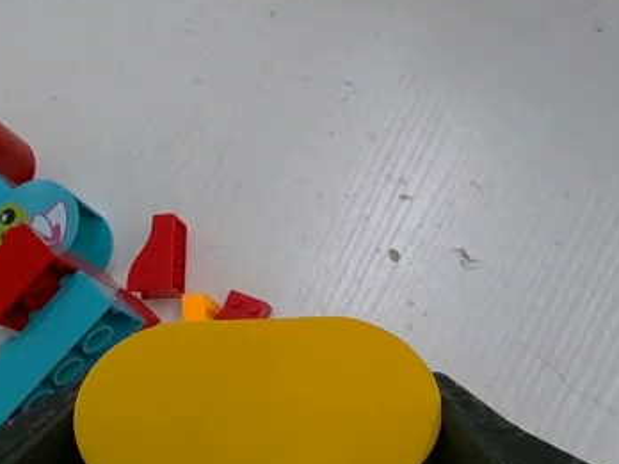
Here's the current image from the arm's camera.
<question>Which one's further back, pixel [584, 392] or pixel [212, 32]?</question>
<answer>Pixel [212, 32].</answer>
<question>please estimate depth for pixel [337, 134]</question>
<answer>Around 29.8 centimeters.</answer>
<question>Can you tell if pixel [324, 114] is more than 58 centimeters away from the camera?</question>
<answer>Nope.</answer>
<question>distance pixel [497, 317] and pixel [212, 32]</question>
<answer>Around 17.9 centimeters.</answer>
